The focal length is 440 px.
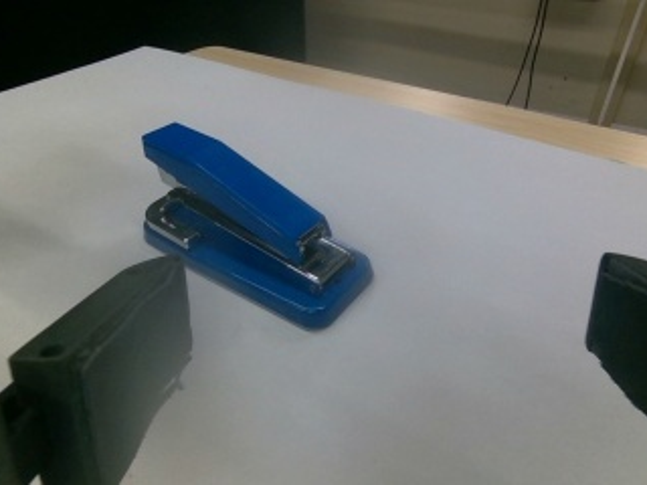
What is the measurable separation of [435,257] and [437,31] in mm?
1334

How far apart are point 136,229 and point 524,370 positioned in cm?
22.5

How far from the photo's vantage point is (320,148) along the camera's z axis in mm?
333

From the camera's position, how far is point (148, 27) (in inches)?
36.07

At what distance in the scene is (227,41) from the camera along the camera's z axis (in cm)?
108.5

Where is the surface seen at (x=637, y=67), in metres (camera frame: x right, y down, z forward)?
(0.852, -0.474, 1.132)

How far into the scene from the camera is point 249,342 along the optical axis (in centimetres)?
19.8

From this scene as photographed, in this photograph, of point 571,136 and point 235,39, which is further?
point 235,39

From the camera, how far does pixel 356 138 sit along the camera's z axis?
1.123ft

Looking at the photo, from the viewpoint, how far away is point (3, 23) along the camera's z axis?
733 mm

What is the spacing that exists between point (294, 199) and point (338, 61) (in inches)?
60.54

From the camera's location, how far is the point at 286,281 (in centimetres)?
20.9

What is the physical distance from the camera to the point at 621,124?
122.6cm

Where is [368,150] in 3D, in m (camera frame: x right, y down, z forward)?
(0.034, -0.068, 0.326)

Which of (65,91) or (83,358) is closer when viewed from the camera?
(83,358)

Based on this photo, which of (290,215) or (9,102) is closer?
(290,215)

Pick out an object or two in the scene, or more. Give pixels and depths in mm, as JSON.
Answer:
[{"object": "stapler", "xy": [249, 227], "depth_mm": 210}]

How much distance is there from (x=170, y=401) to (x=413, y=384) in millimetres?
97
